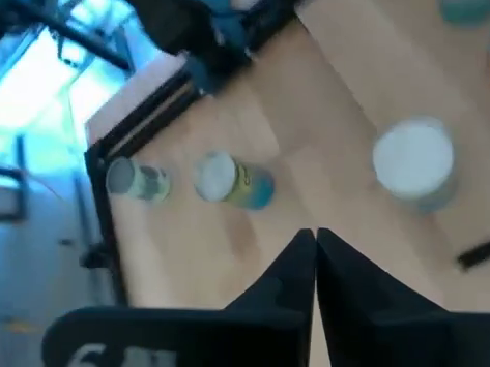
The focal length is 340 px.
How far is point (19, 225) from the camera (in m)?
2.565
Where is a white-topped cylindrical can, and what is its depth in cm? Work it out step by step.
Location: (414, 159)
Edge pixels: (374, 166), (454, 163)
Size in pixels = sqrt((454 - 374)**2 + (166 - 163)**2) = 80 px
Physical size ~ 6.1 cm
Depth = focal length * physical size / size in pixels = 340 * 6.1 / 80 = 25.9 cm
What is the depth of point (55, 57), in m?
2.730
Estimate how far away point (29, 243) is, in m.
2.444
